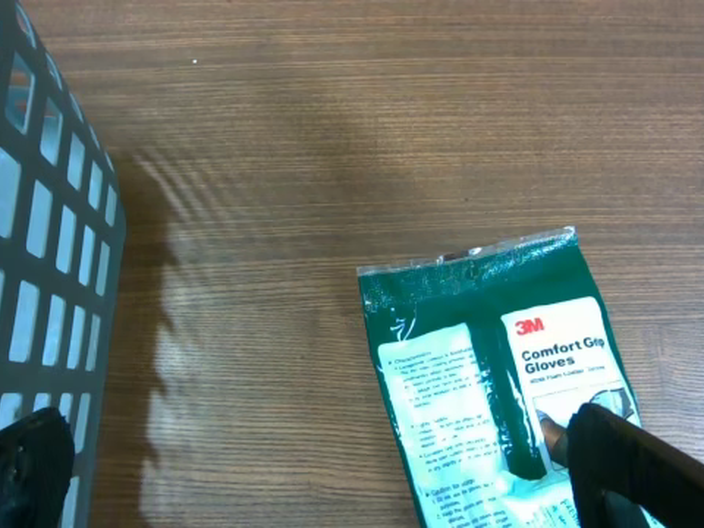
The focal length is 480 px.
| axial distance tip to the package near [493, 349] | 14.2 centimetres |
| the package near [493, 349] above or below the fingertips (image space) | above |
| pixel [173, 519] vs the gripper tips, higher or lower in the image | lower |
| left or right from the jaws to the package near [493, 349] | right |
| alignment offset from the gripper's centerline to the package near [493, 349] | right by 9.4 centimetres; down by 8.3 centimetres |
